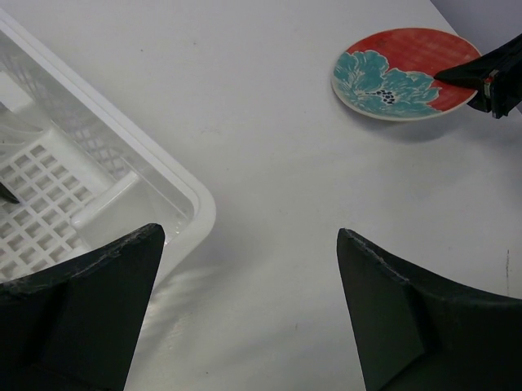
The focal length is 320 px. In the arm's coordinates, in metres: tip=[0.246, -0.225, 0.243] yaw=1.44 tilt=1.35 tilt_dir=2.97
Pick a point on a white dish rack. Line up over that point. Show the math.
White dish rack: at (90, 179)
Going straight down, the gripper lands at: (213, 305)
Error right in the image ≈ -0.155 m
Error up in the image ≈ 0.133 m
Image right, in the arm's axes = (cos(yaw), sin(yaw)) = (cos(1.44), sin(1.44)) = (0.130, 0.991)
Image up, in the arm's axes = (-sin(yaw), cos(yaw)) = (-0.991, 0.130)
Move = error right · image right + error up · image up = -0.155 · (0.130, 0.991) + 0.133 · (-0.991, 0.130) = (-0.152, -0.136) m
Goal = tip + move = (0.246, -0.225) + (-0.152, -0.136) = (0.094, -0.361) m
Length of the move = √((-0.152)² + (-0.136)²) = 0.204 m
Lined up already (within 0.02 m)? 0.204 ≥ 0.02, so no
